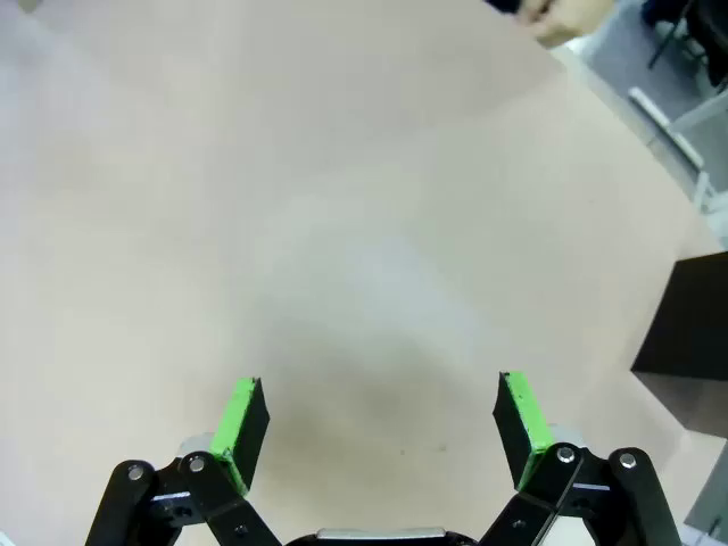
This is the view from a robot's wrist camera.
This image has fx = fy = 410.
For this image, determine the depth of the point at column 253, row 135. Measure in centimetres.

25.2 cm.

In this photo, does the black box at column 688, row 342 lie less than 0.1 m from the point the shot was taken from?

Nope.

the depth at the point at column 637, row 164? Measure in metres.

0.295 m.

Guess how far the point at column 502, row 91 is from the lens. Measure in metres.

0.281 m.

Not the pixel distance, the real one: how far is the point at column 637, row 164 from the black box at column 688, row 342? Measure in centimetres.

15.9 cm.

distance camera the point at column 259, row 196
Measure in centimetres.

24.9 cm.

